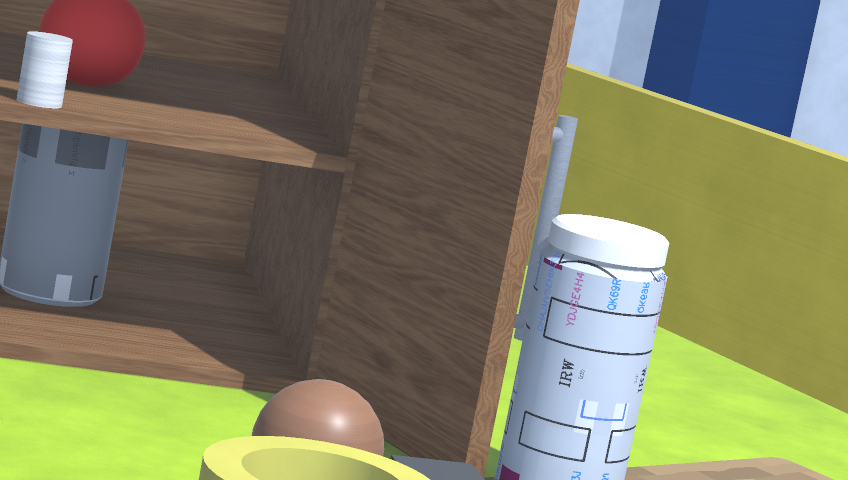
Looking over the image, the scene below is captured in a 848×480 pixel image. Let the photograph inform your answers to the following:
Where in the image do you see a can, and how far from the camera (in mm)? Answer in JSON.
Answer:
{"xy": [61, 216], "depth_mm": 1468}

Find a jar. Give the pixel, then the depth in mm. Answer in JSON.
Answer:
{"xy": [584, 351], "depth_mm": 1252}

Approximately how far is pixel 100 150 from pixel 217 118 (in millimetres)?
79

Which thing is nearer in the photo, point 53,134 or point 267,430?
point 267,430

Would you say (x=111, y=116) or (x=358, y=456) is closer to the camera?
(x=358, y=456)

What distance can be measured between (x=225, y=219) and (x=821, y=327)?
1.429 feet

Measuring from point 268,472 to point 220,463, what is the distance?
4.7cm

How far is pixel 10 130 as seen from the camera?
65.24 inches

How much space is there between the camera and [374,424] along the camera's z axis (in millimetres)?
1187

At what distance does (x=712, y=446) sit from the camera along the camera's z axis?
1489mm

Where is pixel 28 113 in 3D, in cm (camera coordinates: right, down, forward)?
(-22.2, -7.1, 135.0)

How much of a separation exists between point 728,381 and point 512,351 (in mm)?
158

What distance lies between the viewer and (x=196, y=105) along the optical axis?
1.479 m

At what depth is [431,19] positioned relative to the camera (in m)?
1.333

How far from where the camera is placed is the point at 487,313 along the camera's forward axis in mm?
1274

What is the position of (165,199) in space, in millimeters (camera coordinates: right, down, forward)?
(-182, -28, 1688)

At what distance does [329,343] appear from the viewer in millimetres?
1403

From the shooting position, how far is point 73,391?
1338 mm
